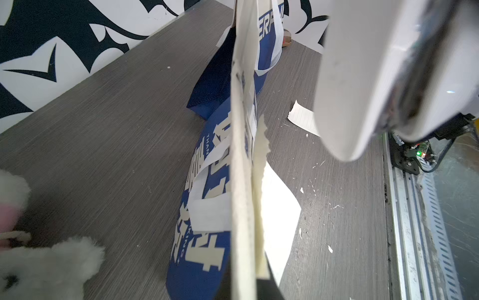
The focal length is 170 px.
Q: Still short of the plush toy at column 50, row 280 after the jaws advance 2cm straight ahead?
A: yes
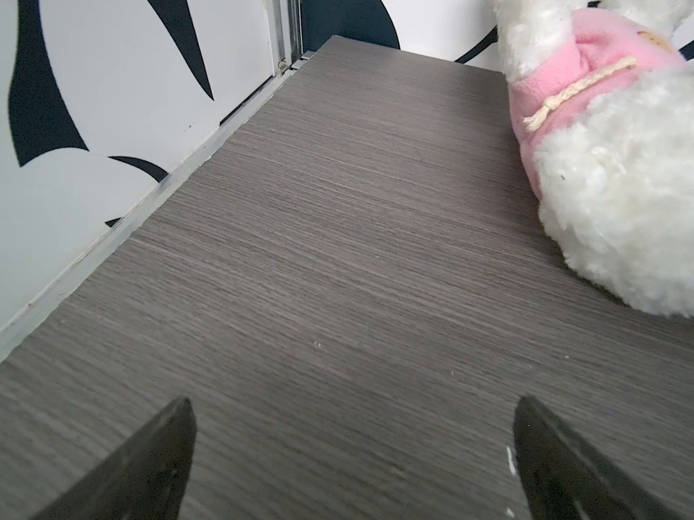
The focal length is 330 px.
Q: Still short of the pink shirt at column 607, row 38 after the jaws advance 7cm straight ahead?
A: yes
